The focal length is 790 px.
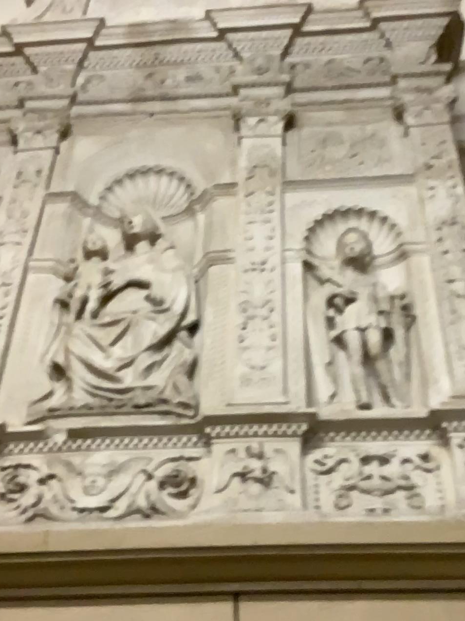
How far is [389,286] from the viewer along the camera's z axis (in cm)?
228

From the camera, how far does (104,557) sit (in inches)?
66.4

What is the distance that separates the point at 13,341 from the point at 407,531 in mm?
1224

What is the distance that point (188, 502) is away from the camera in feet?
6.00

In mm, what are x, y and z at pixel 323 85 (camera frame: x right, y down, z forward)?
(333, -822, 2882)

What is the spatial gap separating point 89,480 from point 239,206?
3.40ft

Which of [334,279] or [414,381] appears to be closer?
[414,381]

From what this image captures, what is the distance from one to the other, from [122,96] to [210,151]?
1.47 ft

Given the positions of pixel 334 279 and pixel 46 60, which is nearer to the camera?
pixel 334 279

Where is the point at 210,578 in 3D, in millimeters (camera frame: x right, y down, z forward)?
(-47, 572, 1680)

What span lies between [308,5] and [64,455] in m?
2.00

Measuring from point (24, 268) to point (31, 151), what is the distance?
1.95 feet

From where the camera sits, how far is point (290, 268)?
2.34m

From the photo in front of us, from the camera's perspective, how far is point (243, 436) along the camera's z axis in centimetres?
194

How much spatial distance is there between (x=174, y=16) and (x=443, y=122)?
1.15 metres

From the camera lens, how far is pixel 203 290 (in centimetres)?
233

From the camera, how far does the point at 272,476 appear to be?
186 centimetres

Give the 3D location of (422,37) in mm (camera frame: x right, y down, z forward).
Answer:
(698, -1002, 2893)

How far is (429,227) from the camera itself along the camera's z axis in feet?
7.72

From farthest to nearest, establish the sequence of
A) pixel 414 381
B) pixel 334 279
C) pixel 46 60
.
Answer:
pixel 46 60 > pixel 334 279 > pixel 414 381

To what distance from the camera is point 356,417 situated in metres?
1.96

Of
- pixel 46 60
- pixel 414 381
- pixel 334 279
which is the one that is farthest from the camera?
pixel 46 60
